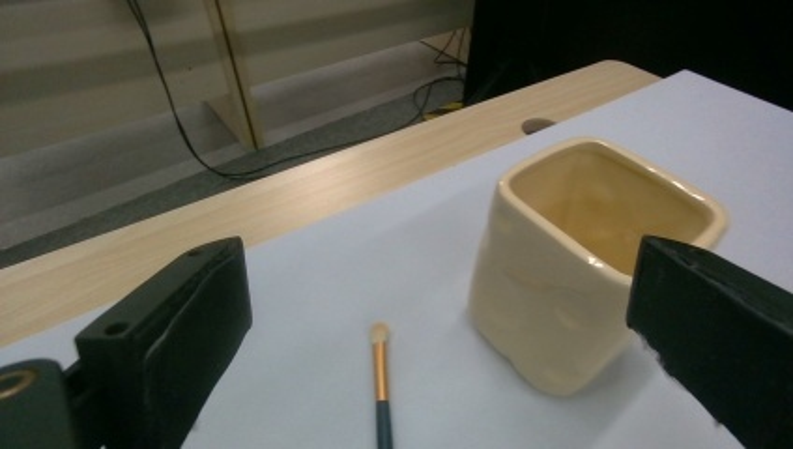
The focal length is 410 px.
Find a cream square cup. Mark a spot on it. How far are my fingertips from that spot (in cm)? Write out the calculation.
Where the fingertips would meet: pixel (431, 251), depth ~ 11.4 cm
Cream square cup: pixel (584, 197), depth ~ 23.7 cm
Forward = object depth - fingertip depth = 23.7 - 11.4 = 12.3 cm
Right of the fingertips ~ 10.0 cm
Down from the fingertips ~ -2.3 cm
Total distance = sqrt(forward**2 + right**2 + down**2) = sqrt(12.3**2 + 10.0**2 + (-2.3)**2) = 16.0 cm
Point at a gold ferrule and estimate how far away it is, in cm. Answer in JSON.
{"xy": [378, 348], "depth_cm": 24.1}
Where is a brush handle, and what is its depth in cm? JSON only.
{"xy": [384, 410], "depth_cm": 21.7}
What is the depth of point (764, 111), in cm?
46.2
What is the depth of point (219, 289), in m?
0.075
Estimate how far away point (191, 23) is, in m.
1.102
